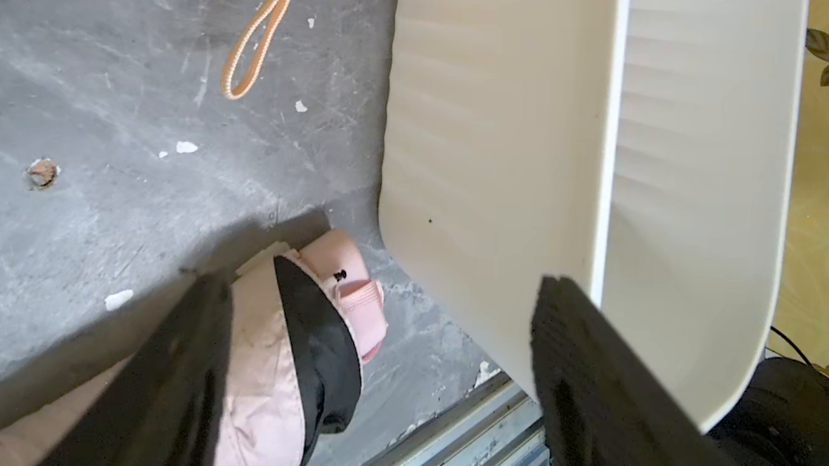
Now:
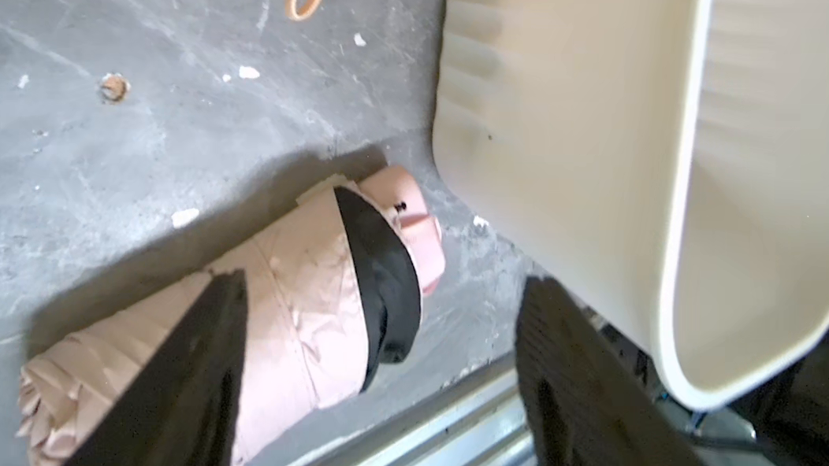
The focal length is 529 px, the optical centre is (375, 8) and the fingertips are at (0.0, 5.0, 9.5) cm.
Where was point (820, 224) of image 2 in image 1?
[739, 278]
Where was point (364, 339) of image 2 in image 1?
[300, 419]
